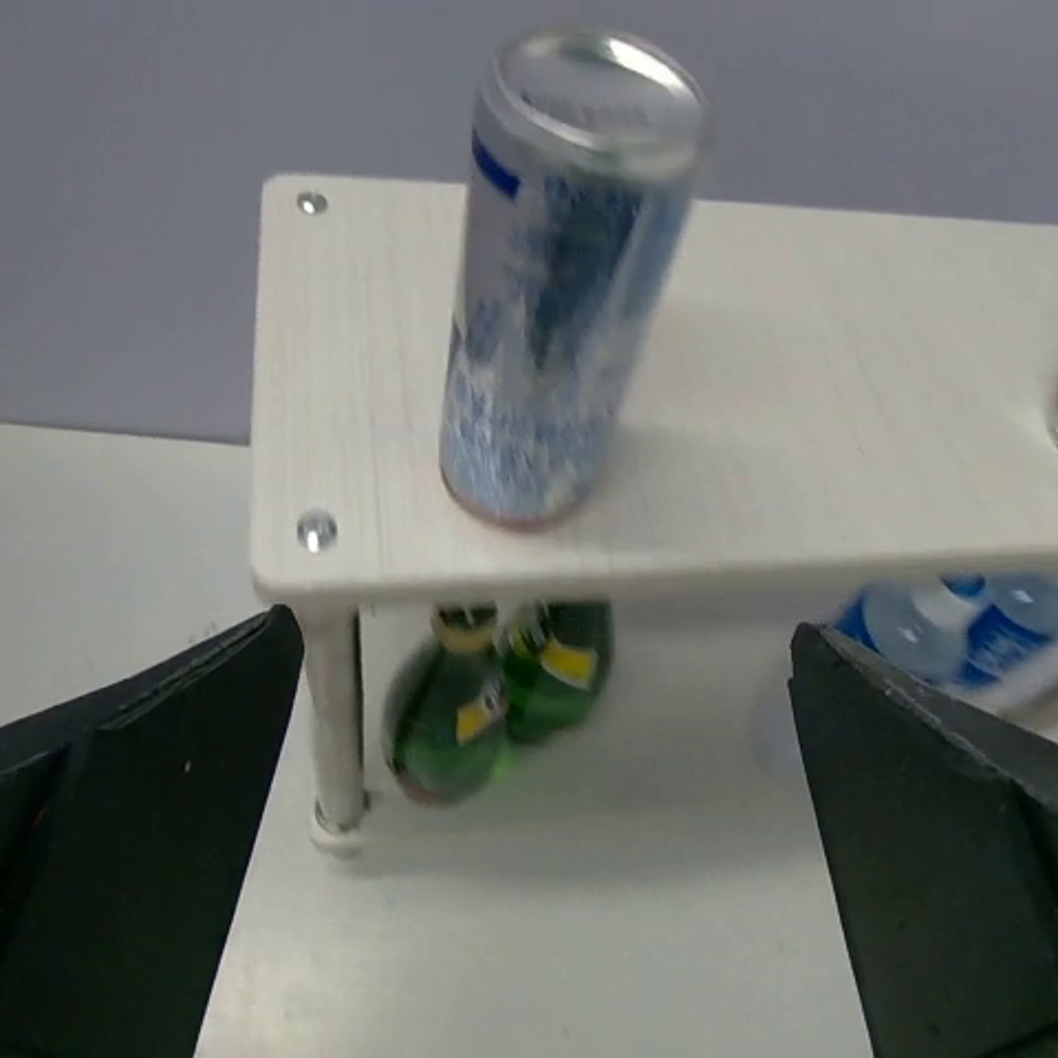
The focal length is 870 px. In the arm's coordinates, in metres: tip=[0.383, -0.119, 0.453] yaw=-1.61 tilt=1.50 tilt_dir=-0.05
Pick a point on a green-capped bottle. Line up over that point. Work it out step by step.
Green-capped bottle: at (444, 710)
Spot straight below the gripper: (416, 994)
Gap right in the picture ≈ -0.007 m (as if seen from straight overhead; perspective puts the point's pixel right of the landing spot)
Gap up in the picture ≈ 0.098 m
Picture right, in the arm's axes = (cos(yaw), sin(yaw)) = (cos(-1.61), sin(-1.61)) = (-0.039, -0.999)
Picture up, in the arm's axes = (-sin(yaw), cos(yaw)) = (0.999, -0.039)
Move = gap right × picture right + gap up × picture up = -0.007 × (-0.039, -0.999) + 0.098 × (0.999, -0.039) = (0.098, 0.003) m
New position = tip + move = (0.383, -0.119) + (0.098, 0.003) = (0.481, -0.116) m
Length of the move = √(0.098² + 0.003²) = 0.098 m
Lined up already (within 0.02 m)? 0.098 ≥ 0.02, so no
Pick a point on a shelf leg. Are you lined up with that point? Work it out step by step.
Shelf leg: at (331, 638)
Spot straight below the gripper: (416, 994)
Gap right in the picture ≈ -0.052 m
Gap up in the picture ≈ 0.072 m
Picture right, in the arm's axes = (cos(yaw), sin(yaw)) = (cos(-1.61), sin(-1.61)) = (-0.039, -0.999)
Picture up, in the arm's axes = (-sin(yaw), cos(yaw)) = (0.999, -0.039)
Move = gap right × picture right + gap up × picture up = -0.052 × (-0.039, -0.999) + 0.072 × (0.999, -0.039) = (0.074, 0.049) m
New position = tip + move = (0.383, -0.119) + (0.074, 0.049) = (0.457, -0.070) m
Length of the move = √(0.074² + 0.049²) = 0.089 m
Lined up (within 0.02 m)? 0.089 ≥ 0.02, so no
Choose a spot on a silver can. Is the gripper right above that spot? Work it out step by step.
Silver can: at (587, 120)
Spot straight below the gripper: (416, 994)
Gap right in the picture ≈ 0.000 m
Gap up in the picture ≈ 0.103 m
Picture right, in the arm's axes = (cos(yaw), sin(yaw)) = (cos(-1.61), sin(-1.61)) = (-0.039, -0.999)
Picture up, in the arm's axes = (-sin(yaw), cos(yaw)) = (0.999, -0.039)
Move = gap right × picture right + gap up × picture up = 0.000 × (-0.039, -0.999) + 0.103 × (0.999, -0.039) = (0.103, -0.004) m
New position = tip + move = (0.383, -0.119) + (0.103, -0.004) = (0.486, -0.123) m
Length of the move = √(0.103² + (-0.004)²) = 0.103 m
Lined up (within 0.02 m)? 0.103 ≥ 0.02, so no
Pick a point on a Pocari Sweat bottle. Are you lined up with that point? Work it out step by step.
Pocari Sweat bottle: at (911, 622)
Spot straight below the gripper: (416, 994)
Gap right in the picture ≈ 0.212 m
Gap up in the picture ≈ 0.140 m
Picture right, in the arm's axes = (cos(yaw), sin(yaw)) = (cos(-1.61), sin(-1.61)) = (-0.039, -0.999)
Picture up, in the arm's axes = (-sin(yaw), cos(yaw)) = (0.999, -0.039)
Move = gap right × picture right + gap up × picture up = 0.212 × (-0.039, -0.999) + 0.140 × (0.999, -0.039) = (0.132, -0.217) m
New position = tip + move = (0.383, -0.119) + (0.132, -0.217) = (0.515, -0.336) m
Length of the move = √(0.132² + (-0.217)²) = 0.254 m
Lined up (within 0.02 m)? 0.254 ≥ 0.02, so no
